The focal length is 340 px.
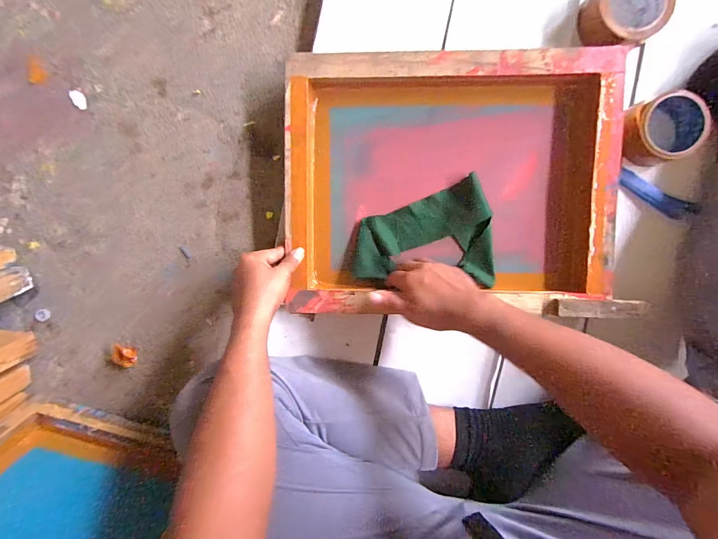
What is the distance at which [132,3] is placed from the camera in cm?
54.3

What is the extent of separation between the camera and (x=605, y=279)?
0.482m

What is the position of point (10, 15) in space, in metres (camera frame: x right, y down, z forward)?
(-0.551, -0.400, 0.539)

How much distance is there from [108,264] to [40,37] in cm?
37.2

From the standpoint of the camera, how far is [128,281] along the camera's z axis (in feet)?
2.011

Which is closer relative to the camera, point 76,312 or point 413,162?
point 413,162

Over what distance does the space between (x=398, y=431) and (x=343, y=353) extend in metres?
0.138

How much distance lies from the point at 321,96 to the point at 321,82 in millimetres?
17

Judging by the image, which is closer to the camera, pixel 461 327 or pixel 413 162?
pixel 461 327

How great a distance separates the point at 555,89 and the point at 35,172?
0.825 meters

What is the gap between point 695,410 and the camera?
0.289m

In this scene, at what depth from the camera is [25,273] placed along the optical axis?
1.795ft

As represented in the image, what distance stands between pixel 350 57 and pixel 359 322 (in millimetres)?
394

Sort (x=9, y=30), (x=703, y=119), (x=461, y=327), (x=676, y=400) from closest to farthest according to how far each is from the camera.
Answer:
(x=676, y=400) → (x=461, y=327) → (x=703, y=119) → (x=9, y=30)

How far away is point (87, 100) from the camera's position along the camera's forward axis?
0.548m

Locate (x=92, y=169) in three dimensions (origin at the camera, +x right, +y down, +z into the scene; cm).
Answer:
(-44.2, -16.7, 56.7)

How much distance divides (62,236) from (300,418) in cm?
50.6

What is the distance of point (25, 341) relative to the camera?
552 mm

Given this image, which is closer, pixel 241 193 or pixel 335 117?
pixel 335 117

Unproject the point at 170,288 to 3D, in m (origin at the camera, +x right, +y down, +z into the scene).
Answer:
(-0.337, 0.033, 0.610)

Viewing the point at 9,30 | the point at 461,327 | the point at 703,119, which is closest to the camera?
the point at 461,327

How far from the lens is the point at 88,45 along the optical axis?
545 mm

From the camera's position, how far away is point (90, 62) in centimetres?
54.6
